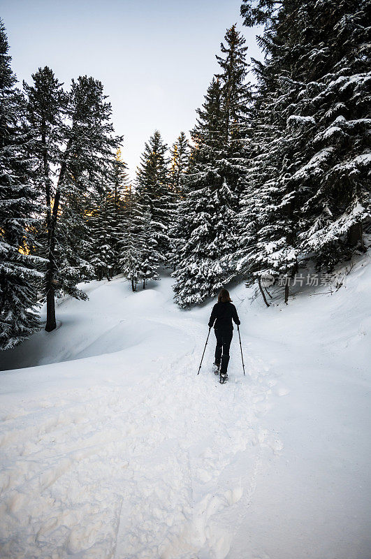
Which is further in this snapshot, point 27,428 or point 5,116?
point 5,116

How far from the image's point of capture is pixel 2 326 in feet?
32.4

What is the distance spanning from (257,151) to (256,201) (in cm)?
363

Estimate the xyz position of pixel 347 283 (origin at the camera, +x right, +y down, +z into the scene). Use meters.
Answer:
(6.25, 0.15, 8.37)

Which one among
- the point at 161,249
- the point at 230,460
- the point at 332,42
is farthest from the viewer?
the point at 161,249

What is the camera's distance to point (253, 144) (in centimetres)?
1120

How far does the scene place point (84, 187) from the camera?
1295 centimetres

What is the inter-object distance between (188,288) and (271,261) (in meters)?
8.02

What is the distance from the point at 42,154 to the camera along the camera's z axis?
11711 millimetres

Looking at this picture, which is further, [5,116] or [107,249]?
[107,249]

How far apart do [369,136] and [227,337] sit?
27.9ft

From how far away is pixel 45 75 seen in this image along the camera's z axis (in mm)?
11500

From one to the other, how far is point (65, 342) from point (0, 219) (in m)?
6.92

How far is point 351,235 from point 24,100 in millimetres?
16777

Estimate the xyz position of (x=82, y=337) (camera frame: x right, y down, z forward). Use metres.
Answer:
(-5.81, 3.30, 12.28)

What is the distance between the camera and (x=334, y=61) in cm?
805

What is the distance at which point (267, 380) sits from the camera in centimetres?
527

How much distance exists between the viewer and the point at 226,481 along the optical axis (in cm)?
262

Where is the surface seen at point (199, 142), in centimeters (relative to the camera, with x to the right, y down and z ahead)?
(115, -1133, 1792)

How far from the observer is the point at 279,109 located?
988 cm

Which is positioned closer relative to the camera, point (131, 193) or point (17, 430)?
point (17, 430)

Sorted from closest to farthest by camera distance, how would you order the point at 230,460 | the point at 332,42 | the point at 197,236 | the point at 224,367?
the point at 230,460, the point at 224,367, the point at 332,42, the point at 197,236

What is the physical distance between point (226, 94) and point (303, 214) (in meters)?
12.5
